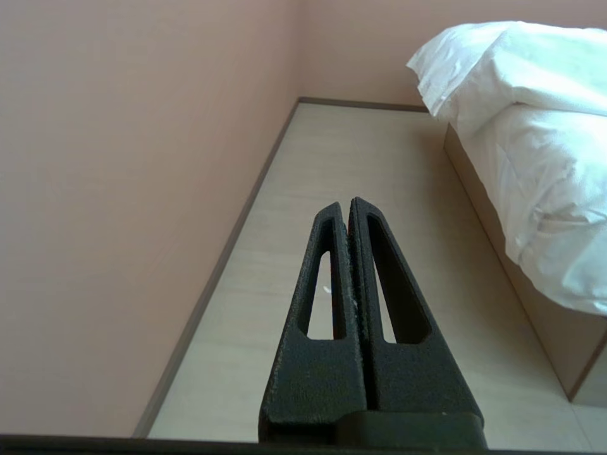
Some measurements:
Is the spot at pixel (427, 32) more distant from the camera than 100cm?

yes

Is the spot at pixel (448, 188) more distant from the camera than 80cm?

yes

Is the spot at pixel (138, 181) more distant from the camera than 200cm?

no

Is the spot at pixel (357, 130) more distant from the camera than 120cm?

yes

Is the spot at pixel (5, 83) more distant from the camera than 80cm?

no

Is the spot at pixel (205, 218) more distant from the camera than 70cm?

yes

